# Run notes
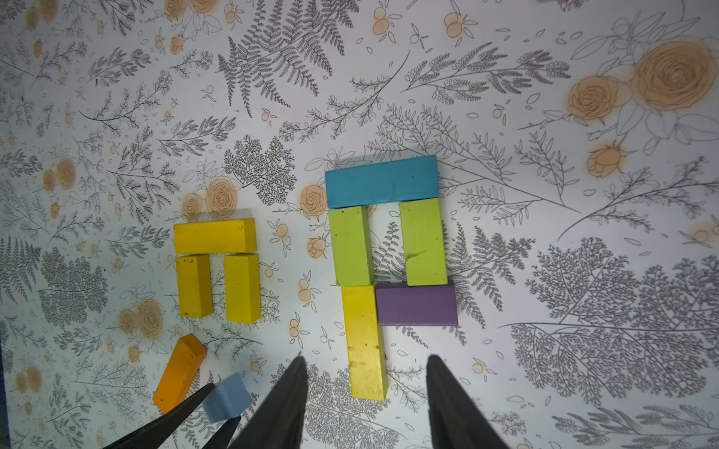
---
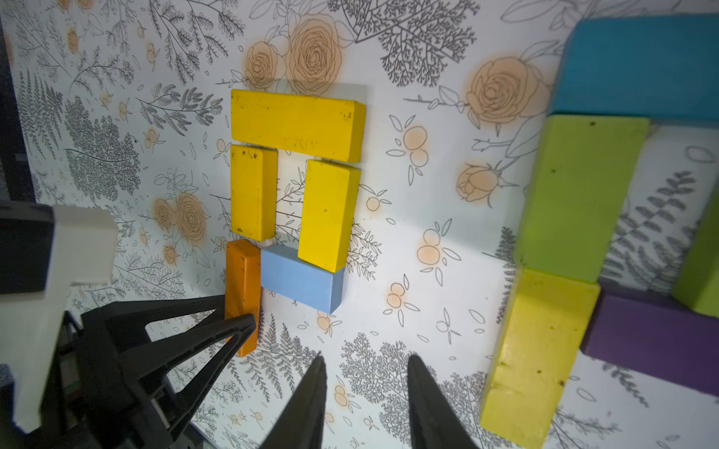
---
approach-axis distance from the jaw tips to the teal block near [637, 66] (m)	0.04
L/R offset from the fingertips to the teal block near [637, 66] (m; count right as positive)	0.09
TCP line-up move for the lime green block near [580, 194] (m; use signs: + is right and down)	0.09, -0.05
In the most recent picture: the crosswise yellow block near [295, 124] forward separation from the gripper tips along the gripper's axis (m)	0.09
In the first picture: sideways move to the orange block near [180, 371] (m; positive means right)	-0.20
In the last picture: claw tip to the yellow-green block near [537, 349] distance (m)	0.08
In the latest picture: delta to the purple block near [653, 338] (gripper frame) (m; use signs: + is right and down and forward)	0.11, -0.01, 0.01
